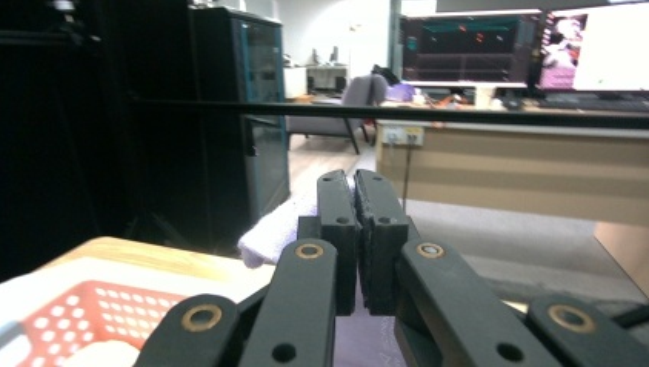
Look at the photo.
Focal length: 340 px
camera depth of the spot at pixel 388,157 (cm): 150
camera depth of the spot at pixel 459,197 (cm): 148
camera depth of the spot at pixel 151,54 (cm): 128
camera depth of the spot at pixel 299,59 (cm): 486
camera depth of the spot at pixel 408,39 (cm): 175
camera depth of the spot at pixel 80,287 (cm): 33
